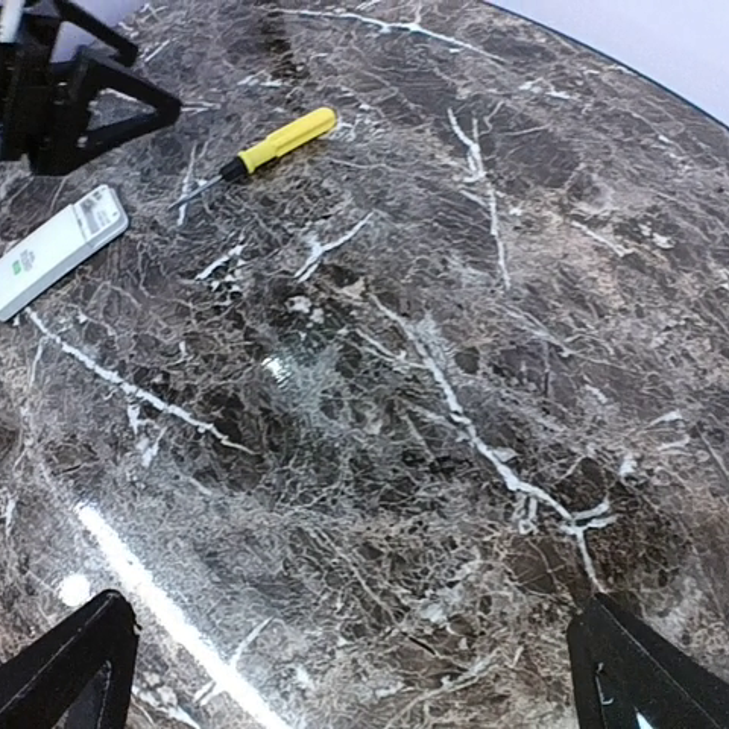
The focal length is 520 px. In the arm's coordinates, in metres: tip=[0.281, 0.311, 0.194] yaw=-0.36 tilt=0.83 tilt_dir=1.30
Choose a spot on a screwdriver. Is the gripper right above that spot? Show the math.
Screwdriver: pixel (318, 122)
Spot straight below the gripper: (391, 589)
Gap right in the image ≈ -0.044 m
Gap up in the image ≈ 0.327 m
Image right, in the arm's axes = (cos(yaw), sin(yaw)) = (cos(-0.36), sin(-0.36)) = (0.936, -0.352)
Image up, in the arm's axes = (-sin(yaw), cos(yaw)) = (0.352, 0.936)
Move = gap right * image right + gap up * image up = -0.044 * (0.936, -0.352) + 0.327 * (0.352, 0.936) = (0.074, 0.322) m
Target = tip + move = (0.281, 0.311) + (0.074, 0.322) = (0.355, 0.633) m
Length of the move = sqrt(0.074^2 + 0.322^2) = 0.330 m
Lined up (within 0.02 m)? 0.330 >= 0.02, so no
